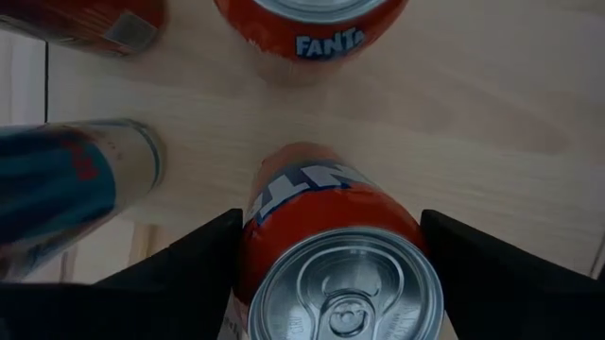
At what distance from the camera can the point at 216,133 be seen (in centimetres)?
19.9

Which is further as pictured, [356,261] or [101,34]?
[101,34]

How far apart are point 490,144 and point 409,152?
0.06m

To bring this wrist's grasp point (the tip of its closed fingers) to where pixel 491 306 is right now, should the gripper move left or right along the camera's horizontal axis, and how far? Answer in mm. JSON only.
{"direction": "right", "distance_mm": 34}

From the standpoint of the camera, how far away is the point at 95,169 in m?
0.13

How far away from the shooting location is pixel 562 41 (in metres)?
0.20

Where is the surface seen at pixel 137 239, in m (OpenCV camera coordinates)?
(-0.139, 0.055, 0.253)

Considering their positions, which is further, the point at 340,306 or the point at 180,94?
the point at 180,94

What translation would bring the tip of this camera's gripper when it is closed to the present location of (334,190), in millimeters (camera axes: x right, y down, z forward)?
(-1, -14, -17)

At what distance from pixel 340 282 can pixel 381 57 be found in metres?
0.16

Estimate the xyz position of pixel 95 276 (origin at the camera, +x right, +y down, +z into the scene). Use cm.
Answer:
(-17.8, 8.8, 25.8)

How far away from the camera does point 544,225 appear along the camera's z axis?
0.23 m

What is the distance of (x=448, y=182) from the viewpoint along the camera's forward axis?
21.9cm

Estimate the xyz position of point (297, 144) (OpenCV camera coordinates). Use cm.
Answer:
(-0.5, -1.8, 20.1)

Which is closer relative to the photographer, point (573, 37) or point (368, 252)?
point (368, 252)

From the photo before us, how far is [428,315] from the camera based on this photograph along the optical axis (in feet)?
0.27

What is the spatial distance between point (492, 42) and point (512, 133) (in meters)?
0.07

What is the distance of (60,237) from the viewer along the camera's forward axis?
0.11 m

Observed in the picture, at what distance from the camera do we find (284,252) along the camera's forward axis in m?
0.08

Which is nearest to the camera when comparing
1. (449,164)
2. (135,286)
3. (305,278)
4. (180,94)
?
(135,286)

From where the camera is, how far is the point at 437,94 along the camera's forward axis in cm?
20.6

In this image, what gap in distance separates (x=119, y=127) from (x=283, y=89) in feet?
0.32

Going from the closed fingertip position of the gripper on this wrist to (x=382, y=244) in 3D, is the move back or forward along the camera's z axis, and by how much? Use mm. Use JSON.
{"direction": "back", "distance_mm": 29}

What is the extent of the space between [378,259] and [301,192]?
0.099 ft

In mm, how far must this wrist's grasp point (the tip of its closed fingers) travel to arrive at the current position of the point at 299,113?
109

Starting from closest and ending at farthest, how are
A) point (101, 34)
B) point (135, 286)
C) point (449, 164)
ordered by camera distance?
point (135, 286) < point (101, 34) < point (449, 164)

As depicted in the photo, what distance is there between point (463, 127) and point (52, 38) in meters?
0.23
